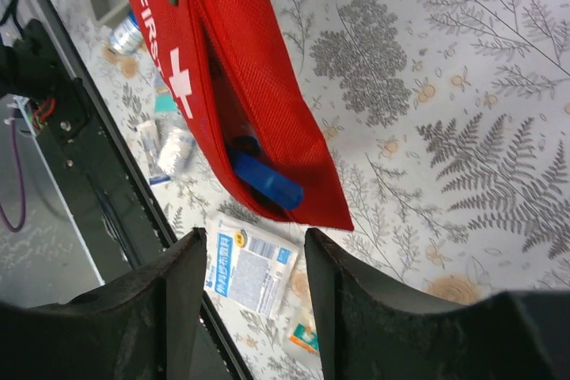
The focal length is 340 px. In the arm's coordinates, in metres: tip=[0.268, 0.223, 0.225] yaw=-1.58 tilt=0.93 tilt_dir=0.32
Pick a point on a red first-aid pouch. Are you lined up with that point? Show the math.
Red first-aid pouch: at (213, 39)
Where the gripper would land if it went straight down: (344, 209)
Offset right in the picture ≈ -0.007 m
Offset up in the picture ≈ 0.078 m
Picture right, in the arm's axes = (cos(yaw), sin(yaw)) = (cos(-1.58), sin(-1.58)) = (-0.009, -1.000)
Picture up, in the arm's axes = (-sin(yaw), cos(yaw)) = (1.000, -0.009)
Move = offset right × picture right + offset up × picture up = -0.007 × (-0.009, -1.000) + 0.078 × (1.000, -0.009) = (0.078, 0.006) m
Target = tip + move = (0.268, 0.223) + (0.078, 0.006) = (0.346, 0.229) m
Length of the move = √(0.078² + 0.006²) = 0.078 m
Lined up (within 0.02 m)? 0.078 ≥ 0.02, so no
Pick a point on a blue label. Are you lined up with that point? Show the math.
Blue label: at (225, 241)
Where the gripper would land if it went straight down: (344, 209)
Offset right in the picture ≈ -0.127 m
Offset up in the picture ≈ -0.036 m
Picture right, in the arm's axes = (cos(yaw), sin(yaw)) = (cos(-1.58), sin(-1.58)) = (-0.009, -1.000)
Picture up, in the arm's axes = (-sin(yaw), cos(yaw)) = (1.000, -0.009)
Move = offset right × picture right + offset up × picture up = -0.127 × (-0.009, -1.000) + (-0.036) × (1.000, -0.009) = (-0.035, 0.127) m
Target = tip + move = (0.268, 0.223) + (-0.035, 0.127) = (0.233, 0.350) m
Length of the move = √((-0.035)² + 0.127²) = 0.132 m
Lined up (within 0.02 m)? 0.132 ≥ 0.02, so no
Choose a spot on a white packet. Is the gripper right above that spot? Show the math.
White packet: at (252, 255)
Where the gripper would land if it went straight down: (344, 209)
Offset right in the picture ≈ -0.094 m
Offset up in the picture ≈ -0.050 m
Picture right, in the arm's axes = (cos(yaw), sin(yaw)) = (cos(-1.58), sin(-1.58)) = (-0.009, -1.000)
Picture up, in the arm's axes = (-sin(yaw), cos(yaw)) = (1.000, -0.009)
Move = offset right × picture right + offset up × picture up = -0.094 × (-0.009, -1.000) + (-0.050) × (1.000, -0.009) = (-0.049, 0.094) m
Target = tip + move = (0.268, 0.223) + (-0.049, 0.094) = (0.219, 0.317) m
Length of the move = √((-0.049)² + 0.094²) = 0.106 m
Lined up (within 0.02 m)? 0.106 ≥ 0.02, so no
